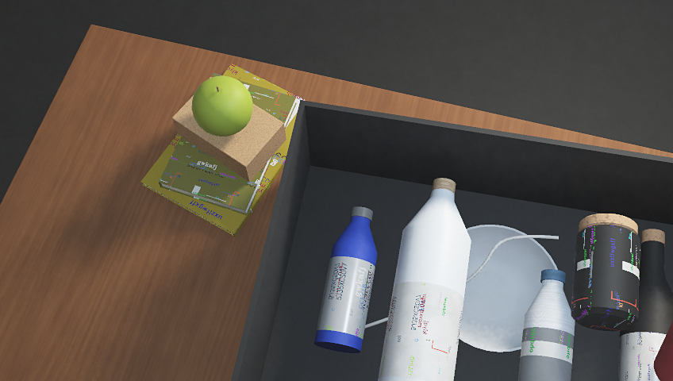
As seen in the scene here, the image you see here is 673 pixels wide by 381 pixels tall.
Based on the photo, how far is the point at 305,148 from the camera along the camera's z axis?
106.1cm

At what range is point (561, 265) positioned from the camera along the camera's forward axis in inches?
42.18

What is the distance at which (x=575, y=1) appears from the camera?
243.8cm

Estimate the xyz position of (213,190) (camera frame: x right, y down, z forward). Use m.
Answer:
(-0.175, -0.001, 1.100)

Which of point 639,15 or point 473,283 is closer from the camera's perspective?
point 473,283

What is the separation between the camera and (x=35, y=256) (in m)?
1.091

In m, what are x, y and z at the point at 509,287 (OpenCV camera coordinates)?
(0.236, 0.132, 1.054)

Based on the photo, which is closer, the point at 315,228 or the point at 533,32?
the point at 315,228

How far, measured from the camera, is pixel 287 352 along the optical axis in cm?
102.4

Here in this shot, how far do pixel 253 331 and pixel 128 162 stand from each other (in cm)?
39.6

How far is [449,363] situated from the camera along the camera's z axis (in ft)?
2.949

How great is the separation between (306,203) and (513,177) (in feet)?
0.963

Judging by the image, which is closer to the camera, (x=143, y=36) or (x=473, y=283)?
(x=473, y=283)

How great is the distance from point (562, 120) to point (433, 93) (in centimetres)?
38.0

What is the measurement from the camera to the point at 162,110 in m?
1.192

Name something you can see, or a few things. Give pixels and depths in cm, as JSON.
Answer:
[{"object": "bottle", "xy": [348, 286], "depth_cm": 98.8}, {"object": "jar", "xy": [606, 273], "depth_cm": 90.4}]

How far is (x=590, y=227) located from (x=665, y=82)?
1.559 m

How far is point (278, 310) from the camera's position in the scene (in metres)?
1.049
